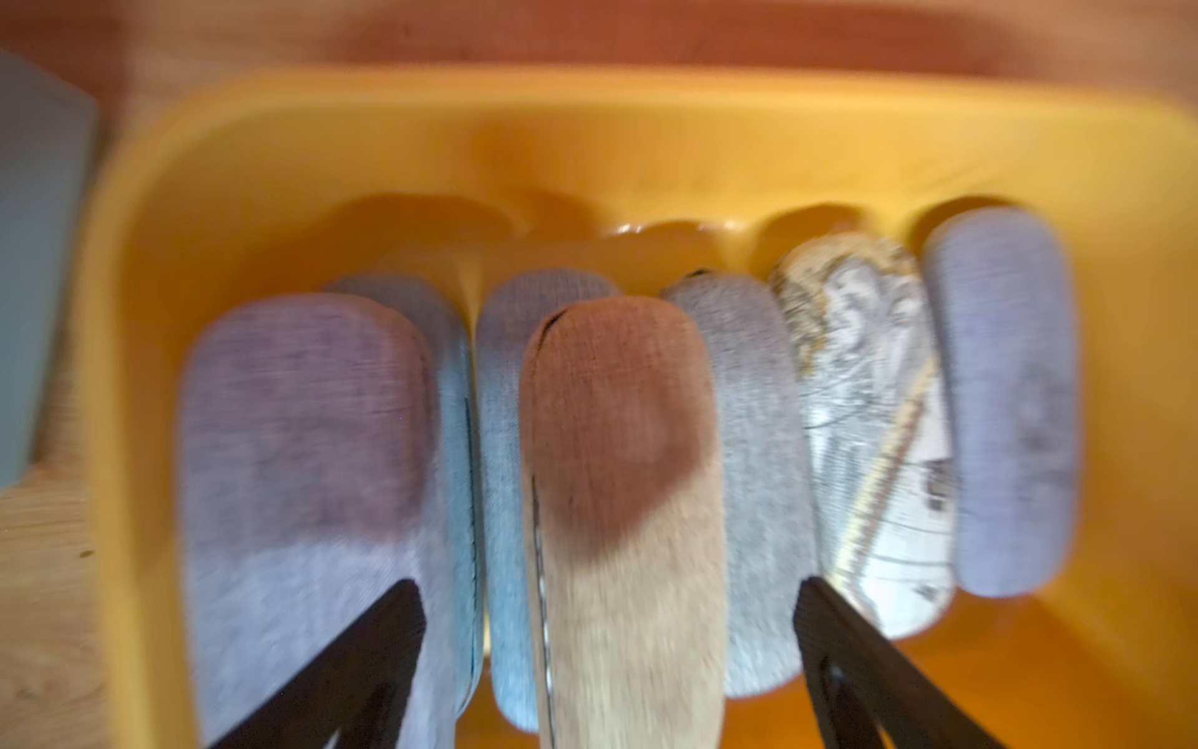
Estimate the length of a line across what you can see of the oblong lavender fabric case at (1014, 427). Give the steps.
True span ≈ 15.3 cm
Endpoints: (990, 207), (1033, 589)
Span in the image = √((1033 - 990)² + (589 - 207)²) = 384 px
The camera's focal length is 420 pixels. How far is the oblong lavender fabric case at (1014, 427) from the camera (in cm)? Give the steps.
Distance from the camera = focal length × true span / span in the image = 420 × 15.3 / 384 = 16.7 cm
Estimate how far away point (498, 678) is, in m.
0.149
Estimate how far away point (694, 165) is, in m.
0.141
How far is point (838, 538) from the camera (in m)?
0.159
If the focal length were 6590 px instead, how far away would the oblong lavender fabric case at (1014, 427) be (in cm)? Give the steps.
Distance from the camera = focal length × true span / span in the image = 6590 × 15.3 / 384 = 262.6 cm
